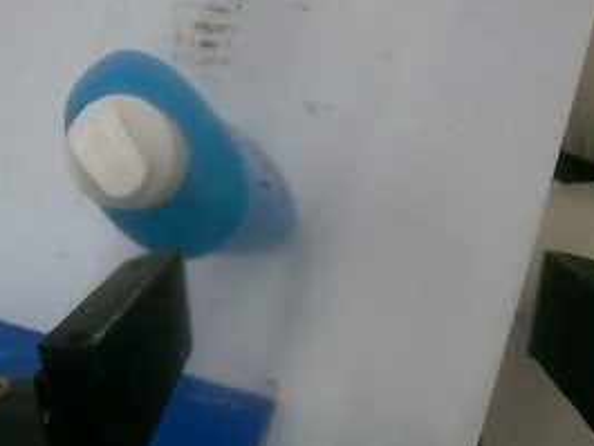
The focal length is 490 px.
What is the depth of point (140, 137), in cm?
13.2
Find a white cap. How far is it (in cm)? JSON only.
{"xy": [124, 137], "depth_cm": 13.0}
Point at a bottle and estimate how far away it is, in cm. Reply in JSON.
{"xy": [178, 178], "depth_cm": 14.2}
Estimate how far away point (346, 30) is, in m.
0.316
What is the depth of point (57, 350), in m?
0.067
